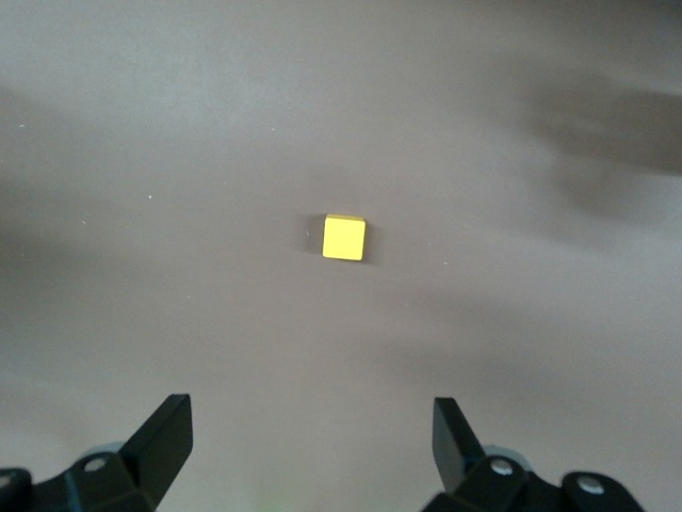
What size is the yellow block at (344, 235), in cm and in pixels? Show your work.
Real size ≈ 5.5 cm
Endpoints: (342, 258), (346, 215)
Size in the image = √((346 − 342)² + (258 − 215)²) = 43 px
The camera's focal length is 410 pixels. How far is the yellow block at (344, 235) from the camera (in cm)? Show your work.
Depth = focal length × real size ÷ size in the image = 410 × 5.5 ÷ 43 = 52.4 cm
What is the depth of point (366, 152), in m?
0.536
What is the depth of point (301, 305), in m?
0.581
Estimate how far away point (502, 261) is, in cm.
56.3
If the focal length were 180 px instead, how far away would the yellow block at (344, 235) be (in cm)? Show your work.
Depth = focal length × real size ÷ size in the image = 180 × 5.5 ÷ 43 = 23.0 cm
